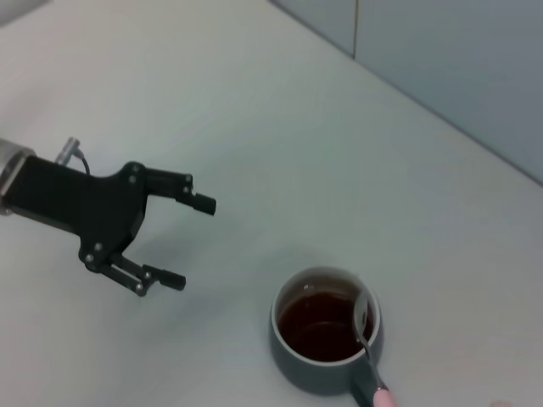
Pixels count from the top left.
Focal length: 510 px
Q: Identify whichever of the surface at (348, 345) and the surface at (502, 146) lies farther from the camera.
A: the surface at (502, 146)
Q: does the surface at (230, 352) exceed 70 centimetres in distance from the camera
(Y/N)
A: N
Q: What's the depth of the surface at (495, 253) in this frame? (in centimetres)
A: about 48.1 centimetres
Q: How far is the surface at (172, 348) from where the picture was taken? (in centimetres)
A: about 45.9 centimetres
